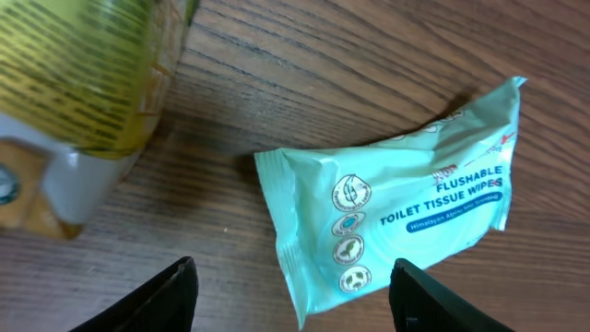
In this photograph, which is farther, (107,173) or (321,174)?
(321,174)

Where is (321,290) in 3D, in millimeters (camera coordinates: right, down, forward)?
(12, 54, 127)

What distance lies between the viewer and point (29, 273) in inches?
4.45

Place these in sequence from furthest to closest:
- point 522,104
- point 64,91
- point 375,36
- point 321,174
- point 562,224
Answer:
point 562,224
point 522,104
point 375,36
point 321,174
point 64,91

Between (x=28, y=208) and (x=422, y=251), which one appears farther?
(x=422, y=251)

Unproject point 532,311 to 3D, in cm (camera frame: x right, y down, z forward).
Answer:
(16.4, 10.0, 20.2)

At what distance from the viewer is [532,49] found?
170 mm

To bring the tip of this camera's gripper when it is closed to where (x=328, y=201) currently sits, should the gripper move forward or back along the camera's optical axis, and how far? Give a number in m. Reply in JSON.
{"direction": "forward", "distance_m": 0.023}

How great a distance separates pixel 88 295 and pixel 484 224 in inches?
6.79

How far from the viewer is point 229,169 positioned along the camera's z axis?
130mm

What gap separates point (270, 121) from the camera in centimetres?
13.2

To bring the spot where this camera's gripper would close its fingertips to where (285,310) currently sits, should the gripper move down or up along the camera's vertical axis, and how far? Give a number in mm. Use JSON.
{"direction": "down", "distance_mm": 37}

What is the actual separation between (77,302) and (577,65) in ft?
0.96

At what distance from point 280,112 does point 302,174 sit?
0.105 ft

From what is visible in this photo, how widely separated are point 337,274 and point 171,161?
0.270 ft

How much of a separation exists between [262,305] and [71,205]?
10.2 cm

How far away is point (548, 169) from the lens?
18.7cm

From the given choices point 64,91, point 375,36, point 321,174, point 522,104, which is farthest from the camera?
point 522,104

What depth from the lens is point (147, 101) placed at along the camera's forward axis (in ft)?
0.26

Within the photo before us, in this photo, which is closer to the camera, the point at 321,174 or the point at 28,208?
the point at 28,208

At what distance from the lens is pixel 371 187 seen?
0.12 metres

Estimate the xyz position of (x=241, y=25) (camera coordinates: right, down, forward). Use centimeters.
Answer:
(-2.1, -5.7, 12.3)

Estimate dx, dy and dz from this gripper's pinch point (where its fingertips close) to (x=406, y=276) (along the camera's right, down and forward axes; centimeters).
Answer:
(3.1, -0.4, -1.4)

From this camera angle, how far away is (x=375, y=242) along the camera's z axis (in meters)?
0.12

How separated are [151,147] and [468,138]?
13.2 centimetres

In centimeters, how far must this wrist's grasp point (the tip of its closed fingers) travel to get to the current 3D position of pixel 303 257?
3.1

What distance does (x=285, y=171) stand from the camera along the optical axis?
0.12 m
